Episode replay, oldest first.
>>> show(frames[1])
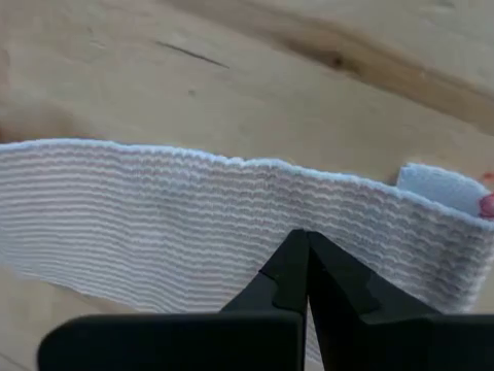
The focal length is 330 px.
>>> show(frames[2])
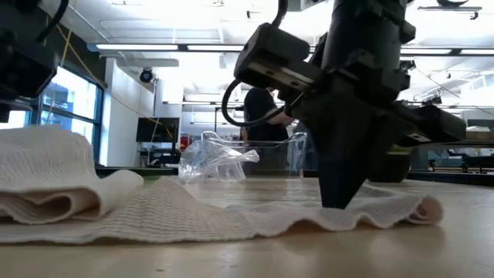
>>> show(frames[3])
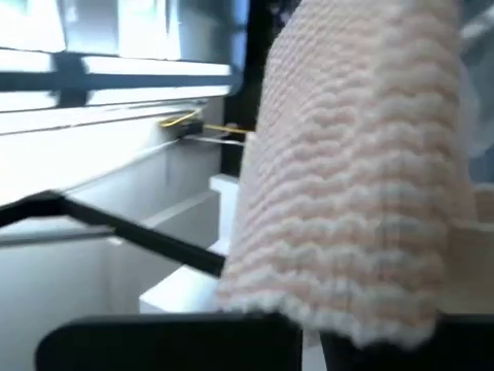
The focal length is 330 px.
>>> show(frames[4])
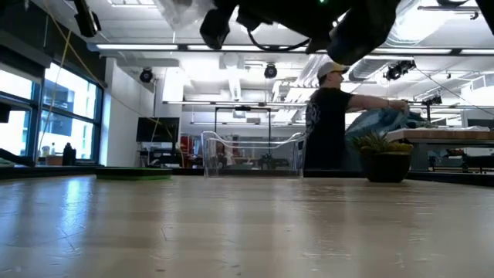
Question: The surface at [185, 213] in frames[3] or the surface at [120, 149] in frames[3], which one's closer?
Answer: surface at [120, 149] in frames[3]

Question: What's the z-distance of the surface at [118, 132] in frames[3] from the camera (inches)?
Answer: 96.9

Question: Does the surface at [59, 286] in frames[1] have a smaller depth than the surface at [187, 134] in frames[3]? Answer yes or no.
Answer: Yes.

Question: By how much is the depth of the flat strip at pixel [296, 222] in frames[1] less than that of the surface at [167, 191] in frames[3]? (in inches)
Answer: 116.6

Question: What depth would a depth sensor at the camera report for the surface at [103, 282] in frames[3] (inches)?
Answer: 113.3

